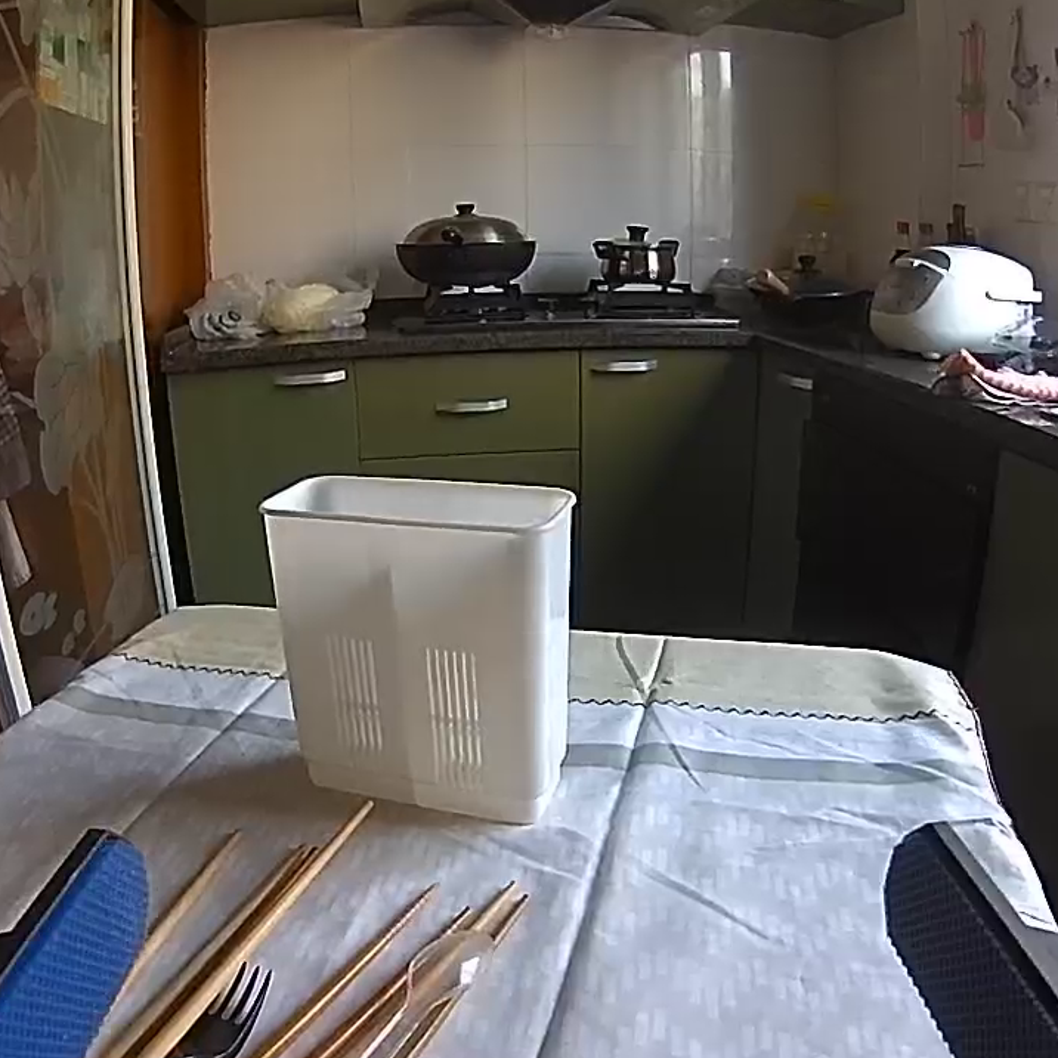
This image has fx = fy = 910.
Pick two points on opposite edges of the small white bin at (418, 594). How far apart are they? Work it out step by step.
Real span ~ 16.5 cm
Edges: (409, 802), (419, 480)
Apparent span = sqrt((419 - 409)**2 + (802 - 480)**2) = 322 px
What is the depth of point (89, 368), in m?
1.408
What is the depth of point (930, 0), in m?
1.699
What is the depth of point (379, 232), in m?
2.220
